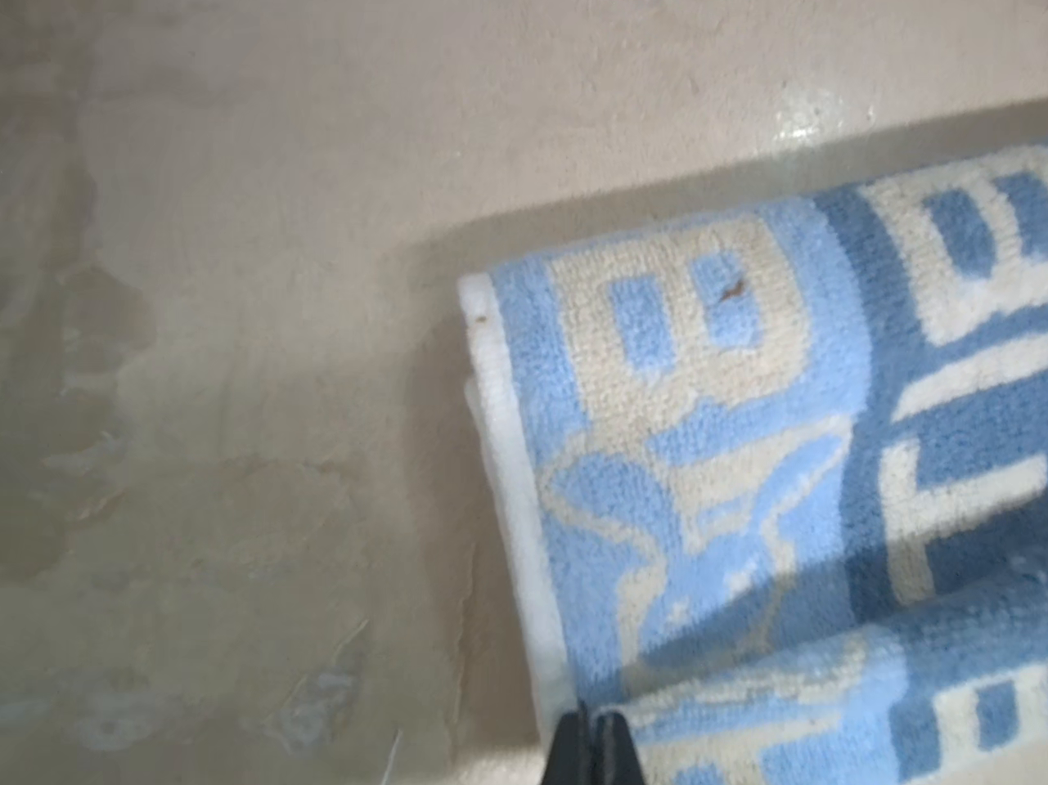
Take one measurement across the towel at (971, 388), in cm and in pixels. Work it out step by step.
Physical size ≈ 11.0 cm
Opposite edges: (923, 168), (1047, 735)
Apparent size = √((1047 - 923)² + (735 - 168)²) = 580 px
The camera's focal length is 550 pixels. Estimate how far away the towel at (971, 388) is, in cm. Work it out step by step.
Distance from the camera = focal length × physical size / apparent size = 550 × 11.0 / 580 = 10.4 cm
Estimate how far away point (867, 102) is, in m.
0.129
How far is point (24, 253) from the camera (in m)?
0.105
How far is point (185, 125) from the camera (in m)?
0.109
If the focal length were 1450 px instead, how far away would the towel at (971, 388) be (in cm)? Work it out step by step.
Distance from the camera = focal length × physical size / apparent size = 1450 × 11.0 / 580 = 27.5 cm
